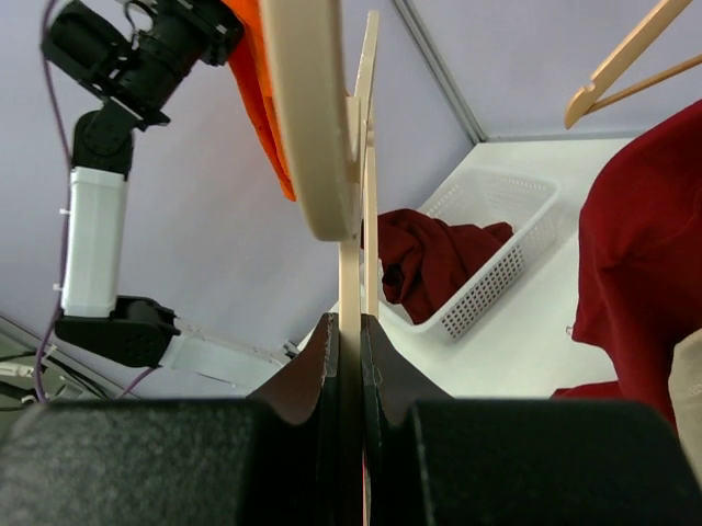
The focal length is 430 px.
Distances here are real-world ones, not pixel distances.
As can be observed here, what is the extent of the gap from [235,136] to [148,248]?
281 mm

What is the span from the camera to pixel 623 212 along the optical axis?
230 millimetres

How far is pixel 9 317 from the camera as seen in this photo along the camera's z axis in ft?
2.520

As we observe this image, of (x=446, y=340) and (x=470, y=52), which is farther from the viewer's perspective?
(x=470, y=52)

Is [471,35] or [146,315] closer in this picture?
[146,315]

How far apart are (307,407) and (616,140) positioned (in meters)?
0.945

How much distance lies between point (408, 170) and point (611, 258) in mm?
888

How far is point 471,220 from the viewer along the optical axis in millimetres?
892

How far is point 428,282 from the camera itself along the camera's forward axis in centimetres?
72.9

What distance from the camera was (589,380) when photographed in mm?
544

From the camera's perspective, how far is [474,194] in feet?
2.878

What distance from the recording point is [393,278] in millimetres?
806

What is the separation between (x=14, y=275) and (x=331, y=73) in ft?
3.004

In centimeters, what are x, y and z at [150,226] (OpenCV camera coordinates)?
(-39.7, -8.0, 83.0)

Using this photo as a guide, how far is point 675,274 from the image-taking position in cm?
24.5

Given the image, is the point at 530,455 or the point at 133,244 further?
the point at 133,244

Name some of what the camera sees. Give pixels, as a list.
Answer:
- hanger (313,110)

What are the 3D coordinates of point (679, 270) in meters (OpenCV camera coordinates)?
(0.184, 0.001, 0.241)
